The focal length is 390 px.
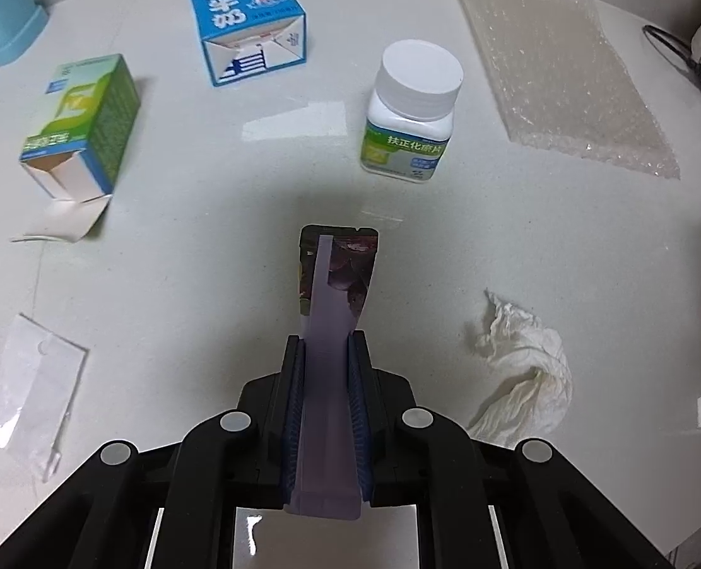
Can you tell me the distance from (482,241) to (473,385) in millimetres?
76

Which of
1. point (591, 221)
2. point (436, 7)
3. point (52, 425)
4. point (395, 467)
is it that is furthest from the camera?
point (436, 7)

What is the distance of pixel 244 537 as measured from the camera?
148 mm

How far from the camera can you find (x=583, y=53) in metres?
0.263

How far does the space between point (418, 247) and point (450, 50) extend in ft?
0.550

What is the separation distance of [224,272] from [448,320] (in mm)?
112

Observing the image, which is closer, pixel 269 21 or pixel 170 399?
pixel 170 399

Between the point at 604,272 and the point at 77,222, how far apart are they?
31.3 centimetres

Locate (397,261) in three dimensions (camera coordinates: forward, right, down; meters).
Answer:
(0.193, 0.023, -0.011)

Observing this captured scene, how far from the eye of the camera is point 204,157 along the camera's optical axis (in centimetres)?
20.3

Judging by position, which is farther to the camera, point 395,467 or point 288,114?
point 288,114

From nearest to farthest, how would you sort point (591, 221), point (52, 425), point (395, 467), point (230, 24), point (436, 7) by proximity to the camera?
point (395, 467)
point (52, 425)
point (230, 24)
point (591, 221)
point (436, 7)

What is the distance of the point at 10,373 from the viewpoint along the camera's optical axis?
15.5 centimetres

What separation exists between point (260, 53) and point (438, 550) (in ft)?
0.829

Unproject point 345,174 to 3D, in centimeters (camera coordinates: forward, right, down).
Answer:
(20.6, -0.2, -6.0)

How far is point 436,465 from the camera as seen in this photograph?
66 millimetres

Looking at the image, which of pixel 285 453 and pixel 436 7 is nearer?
pixel 285 453

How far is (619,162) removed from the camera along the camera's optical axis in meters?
0.230

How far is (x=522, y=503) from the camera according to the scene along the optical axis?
0.060 metres

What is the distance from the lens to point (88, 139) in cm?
15.1

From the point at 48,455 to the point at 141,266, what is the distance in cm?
12.0

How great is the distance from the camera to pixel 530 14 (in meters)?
0.273

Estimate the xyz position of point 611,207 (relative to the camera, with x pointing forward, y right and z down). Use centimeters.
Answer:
(21.7, 17.8, -4.8)
